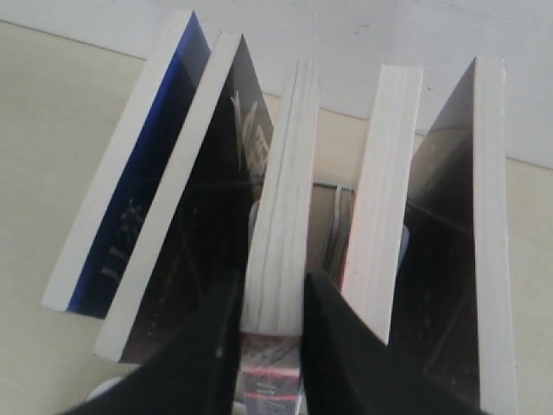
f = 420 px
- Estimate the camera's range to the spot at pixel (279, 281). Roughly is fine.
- 10 cm
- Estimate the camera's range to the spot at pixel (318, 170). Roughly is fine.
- 39 cm
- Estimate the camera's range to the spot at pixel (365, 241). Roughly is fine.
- 15 cm
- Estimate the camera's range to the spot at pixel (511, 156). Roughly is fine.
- 38 cm
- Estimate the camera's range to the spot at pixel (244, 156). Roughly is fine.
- 22 cm
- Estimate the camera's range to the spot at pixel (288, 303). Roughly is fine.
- 10 cm
